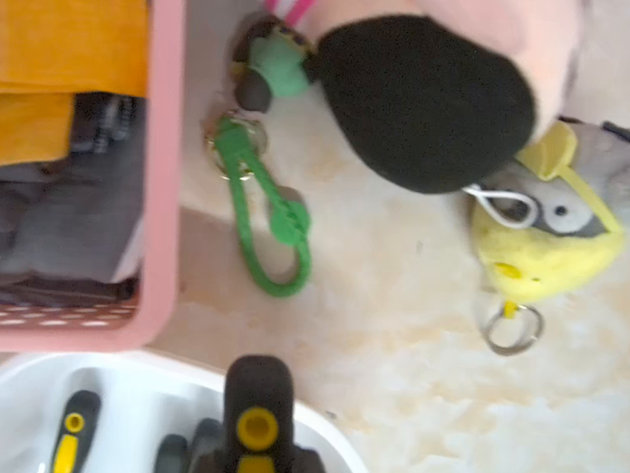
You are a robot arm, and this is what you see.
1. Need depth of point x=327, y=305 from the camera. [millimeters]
220
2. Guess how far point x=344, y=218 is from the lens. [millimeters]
226
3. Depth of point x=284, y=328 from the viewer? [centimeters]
21
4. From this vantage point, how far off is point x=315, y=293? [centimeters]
22
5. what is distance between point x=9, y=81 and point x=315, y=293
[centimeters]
16
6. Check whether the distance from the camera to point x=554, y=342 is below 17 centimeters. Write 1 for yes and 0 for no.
0
